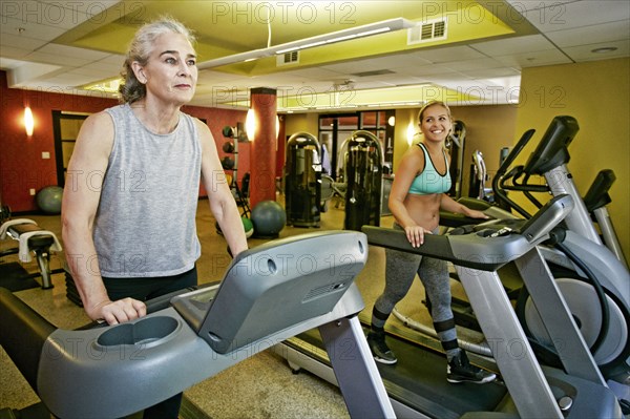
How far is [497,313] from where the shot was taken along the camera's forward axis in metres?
1.54

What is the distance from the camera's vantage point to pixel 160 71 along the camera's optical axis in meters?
1.13

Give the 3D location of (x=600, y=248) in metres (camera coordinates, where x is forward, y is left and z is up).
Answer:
(2.39, -1.71, -0.23)

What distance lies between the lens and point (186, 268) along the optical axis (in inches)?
53.5

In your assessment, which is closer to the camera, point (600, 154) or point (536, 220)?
point (536, 220)

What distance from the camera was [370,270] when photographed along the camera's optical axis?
4.50 metres

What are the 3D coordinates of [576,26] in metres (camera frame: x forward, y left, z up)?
(2.95, -1.93, 1.35)

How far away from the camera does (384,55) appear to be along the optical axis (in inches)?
169

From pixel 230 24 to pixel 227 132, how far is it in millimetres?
2646

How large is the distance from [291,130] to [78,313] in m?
10.4

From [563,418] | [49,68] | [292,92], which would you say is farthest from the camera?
[292,92]

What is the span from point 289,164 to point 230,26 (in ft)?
9.63

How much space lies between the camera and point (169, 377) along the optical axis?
717 millimetres

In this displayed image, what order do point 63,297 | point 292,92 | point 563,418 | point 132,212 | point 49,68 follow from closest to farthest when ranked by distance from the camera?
point 132,212 → point 563,418 → point 63,297 → point 49,68 → point 292,92

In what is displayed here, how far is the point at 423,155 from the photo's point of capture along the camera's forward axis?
6.91ft

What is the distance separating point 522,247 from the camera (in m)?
1.49

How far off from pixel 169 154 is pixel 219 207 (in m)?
0.28

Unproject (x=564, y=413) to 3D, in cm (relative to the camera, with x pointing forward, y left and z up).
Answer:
(173, -108, -88)

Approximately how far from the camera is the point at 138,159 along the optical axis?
1.16 meters

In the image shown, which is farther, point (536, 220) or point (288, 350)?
point (288, 350)

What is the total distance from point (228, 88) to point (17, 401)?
5.86 metres

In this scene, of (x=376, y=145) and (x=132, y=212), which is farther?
(x=376, y=145)

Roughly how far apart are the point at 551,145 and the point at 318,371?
7.14 ft
